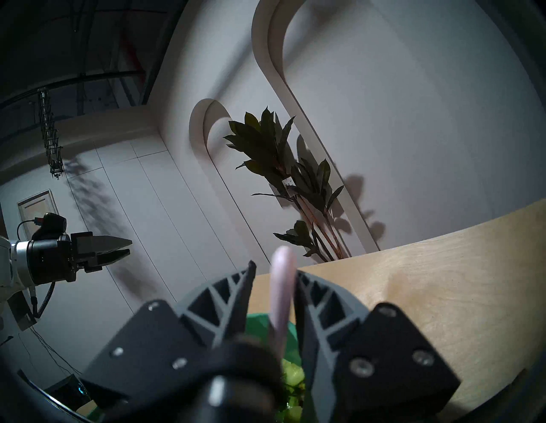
Q: Pick the farther one: the spoon @ 282,290 or the surface at 184,140.
A: Of the spoon @ 282,290 and the surface at 184,140, the more remote from the camera is the surface at 184,140.
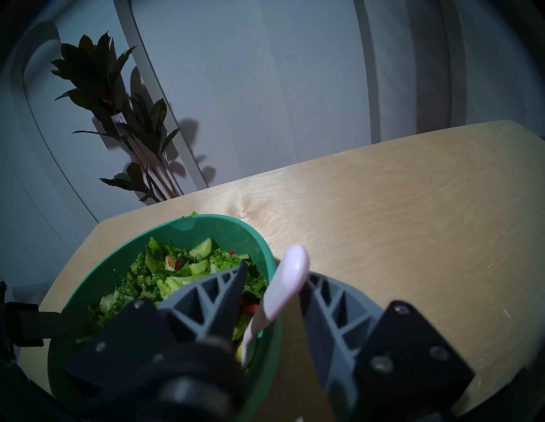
Q: Pick the farther one: the surface at 317,78 or the pink spoon @ 283,290.
A: Of the surface at 317,78 and the pink spoon @ 283,290, the more remote from the camera is the surface at 317,78.
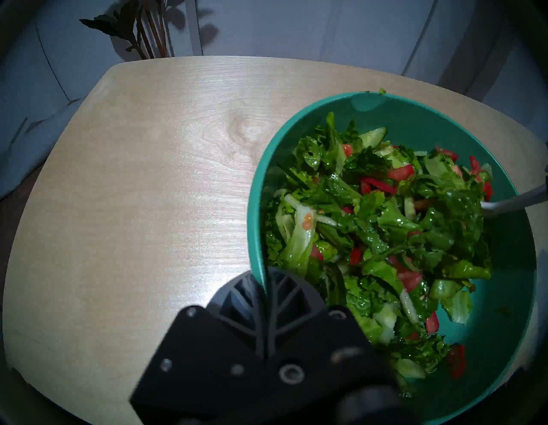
Q: Pick the farther one: the surface at 306,291 or the surface at 373,286.
A: Of the surface at 306,291 and the surface at 373,286, the more remote from the camera is the surface at 373,286.
